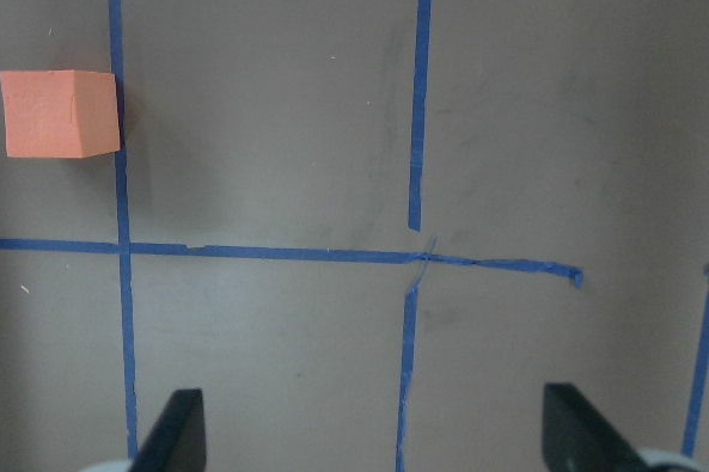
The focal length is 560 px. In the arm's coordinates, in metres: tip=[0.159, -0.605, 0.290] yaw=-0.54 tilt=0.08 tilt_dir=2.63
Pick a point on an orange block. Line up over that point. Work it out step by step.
Orange block: at (61, 110)
Spot straight below the gripper: (375, 231)
Offset right in the picture: about -0.220 m
Offset up in the picture: about 0.101 m
Picture right, in the arm's axes = (cos(yaw), sin(yaw)) = (cos(-0.54), sin(-0.54)) = (0.858, -0.514)
Picture up, in the arm's axes = (-sin(yaw), cos(yaw)) = (0.514, 0.858)
Move = offset right * picture right + offset up * picture up = -0.220 * (0.858, -0.514) + 0.101 * (0.514, 0.858) = (-0.137, 0.200) m
Goal = tip + move = (0.159, -0.605) + (-0.137, 0.200) = (0.022, -0.405) m
Distance to move = sqrt((-0.137)^2 + 0.200^2) = 0.242 m
Lined up before the move (within 0.02 m)? 0.242 >= 0.02, so no
